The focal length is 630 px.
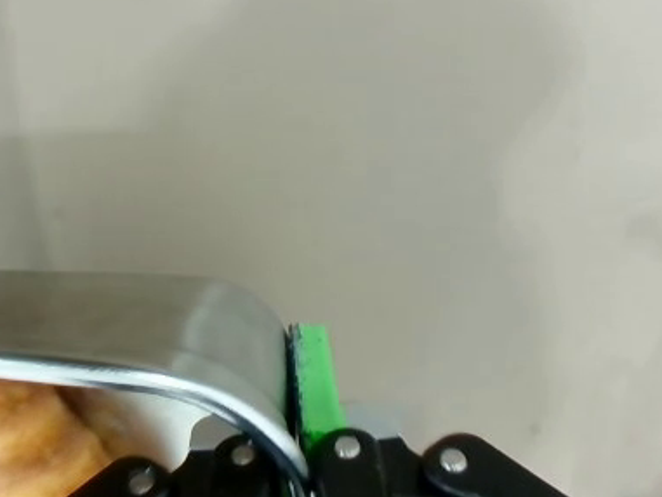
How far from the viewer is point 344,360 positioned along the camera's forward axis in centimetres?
20.9

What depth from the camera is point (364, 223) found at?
0.624 feet

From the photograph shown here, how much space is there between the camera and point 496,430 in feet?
0.749

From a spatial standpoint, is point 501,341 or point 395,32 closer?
point 395,32

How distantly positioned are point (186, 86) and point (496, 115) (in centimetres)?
9.0

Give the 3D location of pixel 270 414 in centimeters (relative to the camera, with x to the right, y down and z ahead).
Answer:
(-1.1, 2.9, 10.9)

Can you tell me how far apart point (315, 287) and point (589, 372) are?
0.110 m

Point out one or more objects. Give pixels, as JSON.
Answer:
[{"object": "box", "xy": [68, 299]}]

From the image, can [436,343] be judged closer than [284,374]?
No

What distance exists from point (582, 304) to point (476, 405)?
0.053 meters

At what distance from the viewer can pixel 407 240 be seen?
0.194 meters

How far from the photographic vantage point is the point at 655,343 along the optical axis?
219 millimetres

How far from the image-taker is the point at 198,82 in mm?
170

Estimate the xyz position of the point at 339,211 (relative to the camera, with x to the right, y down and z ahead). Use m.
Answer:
(0.003, -0.011, 0.188)

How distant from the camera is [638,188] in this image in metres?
0.193

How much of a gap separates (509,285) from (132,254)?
0.121 meters

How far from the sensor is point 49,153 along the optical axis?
0.174m

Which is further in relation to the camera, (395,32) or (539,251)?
(539,251)
